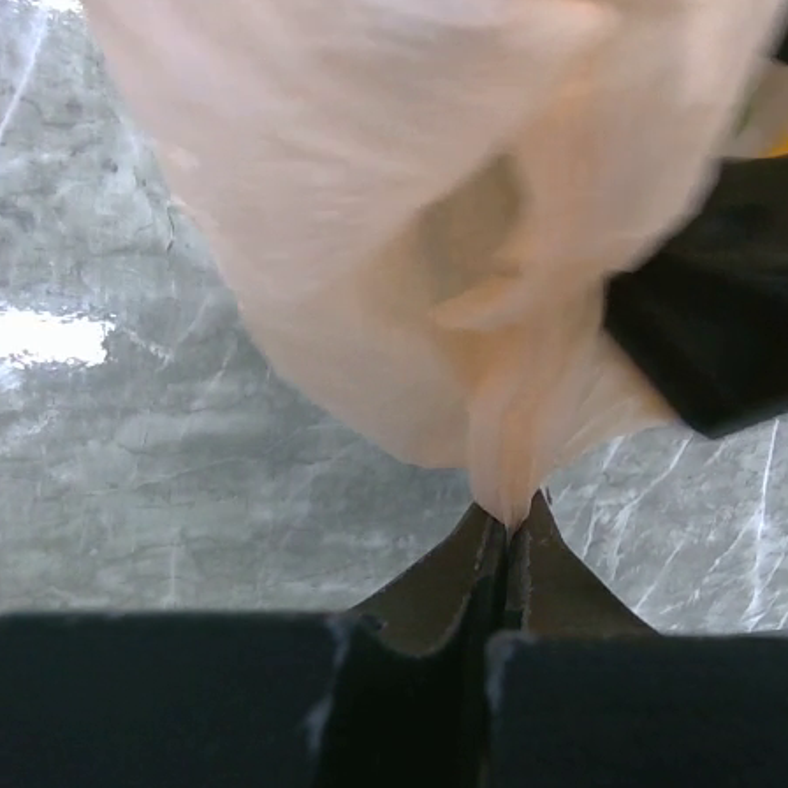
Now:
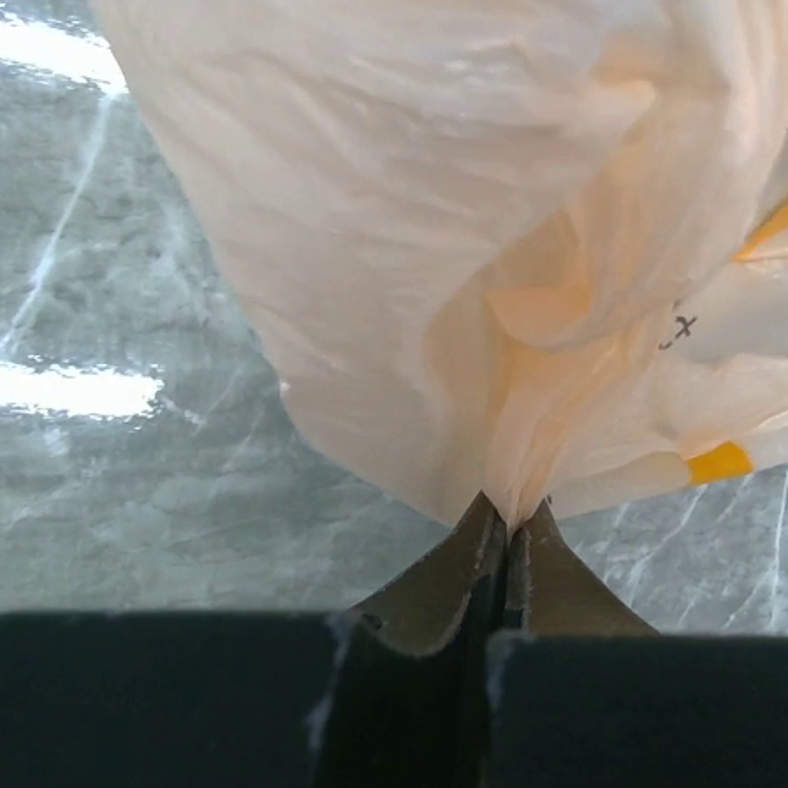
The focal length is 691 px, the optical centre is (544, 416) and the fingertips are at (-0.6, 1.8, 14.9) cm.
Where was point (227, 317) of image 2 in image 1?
[193, 241]
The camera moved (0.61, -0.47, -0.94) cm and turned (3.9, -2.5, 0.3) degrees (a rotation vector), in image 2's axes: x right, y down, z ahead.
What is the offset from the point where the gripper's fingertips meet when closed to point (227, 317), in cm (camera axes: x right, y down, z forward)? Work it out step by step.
Match in image 1: (193, 241)
Lens distortion: small
With the camera's turn undone = (193, 241) rotated by (-3.9, 2.5, -0.3) degrees = (234, 295)
Disparity in y = 295 - 317 = -22 px
Pixels from centre = 295 - 416 = -121 px
Depth = (focal length * move down - pixels from centre * move ahead) / disparity = (691 * (-0.47) - (-121) * (-0.94)) / (-22) = (-324.77 - 113.74) / (-22) = -438.51 / (-22) = 19.9 cm
Right of the camera = (x - centre x) * depth / focal length = (227 - 544) * 19.9 / 691 = -9.1 cm
Down from the camera = (y - centre y) * depth / focal length = (317 - 416) * 19.9 / 691 = -2.9 cm
Offset = (right, down, depth) - fingertips = (-9.1, -2.9, 19.9) - (-0.6, 1.8, 14.9) = (-8.5, -4.7, 5.0) cm
Between the fingers? no
